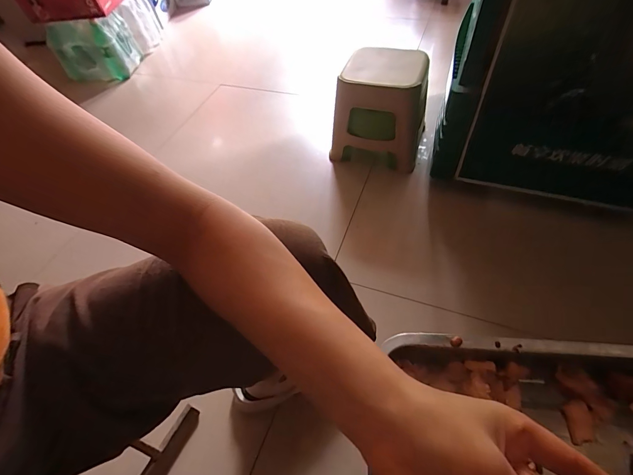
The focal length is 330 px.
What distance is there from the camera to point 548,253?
0.88 meters

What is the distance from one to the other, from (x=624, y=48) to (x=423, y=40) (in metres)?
1.65

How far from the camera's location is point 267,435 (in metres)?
0.69

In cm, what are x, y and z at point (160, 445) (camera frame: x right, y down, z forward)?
(-30.5, 40.6, 64.4)

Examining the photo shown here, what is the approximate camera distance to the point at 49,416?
0.34 metres

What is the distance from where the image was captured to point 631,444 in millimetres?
270

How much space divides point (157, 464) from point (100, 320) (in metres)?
0.45

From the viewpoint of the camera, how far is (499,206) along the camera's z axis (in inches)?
36.49

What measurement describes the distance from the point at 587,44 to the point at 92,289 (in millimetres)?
883

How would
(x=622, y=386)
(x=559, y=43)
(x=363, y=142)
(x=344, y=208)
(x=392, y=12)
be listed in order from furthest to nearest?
(x=392, y=12) → (x=344, y=208) → (x=363, y=142) → (x=559, y=43) → (x=622, y=386)

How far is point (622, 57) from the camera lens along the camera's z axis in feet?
1.93

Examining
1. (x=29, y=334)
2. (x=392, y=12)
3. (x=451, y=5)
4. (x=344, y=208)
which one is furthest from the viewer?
(x=392, y=12)

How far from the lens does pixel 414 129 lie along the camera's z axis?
96.7 centimetres

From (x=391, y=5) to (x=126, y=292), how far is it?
2.34 meters

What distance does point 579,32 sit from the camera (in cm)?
59.6

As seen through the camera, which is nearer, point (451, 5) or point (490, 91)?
point (490, 91)

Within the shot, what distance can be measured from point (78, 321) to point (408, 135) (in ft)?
2.98

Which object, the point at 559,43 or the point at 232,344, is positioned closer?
the point at 232,344

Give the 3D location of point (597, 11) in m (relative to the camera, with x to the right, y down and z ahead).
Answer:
(0.474, -0.381, 0.556)

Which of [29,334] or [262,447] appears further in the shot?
[262,447]

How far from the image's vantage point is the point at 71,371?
349mm

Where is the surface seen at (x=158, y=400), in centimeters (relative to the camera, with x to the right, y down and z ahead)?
(-19.5, 20.0, 40.5)

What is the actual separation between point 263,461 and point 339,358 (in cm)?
60.5
